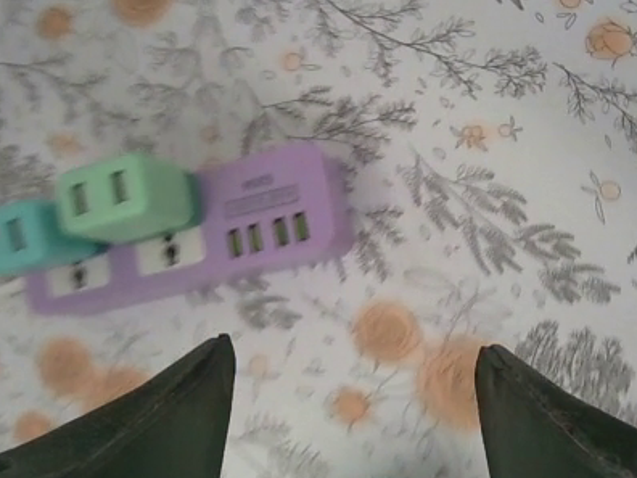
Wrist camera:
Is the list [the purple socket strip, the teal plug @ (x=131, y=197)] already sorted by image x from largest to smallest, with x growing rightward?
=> yes
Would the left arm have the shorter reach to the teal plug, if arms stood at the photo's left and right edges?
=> yes
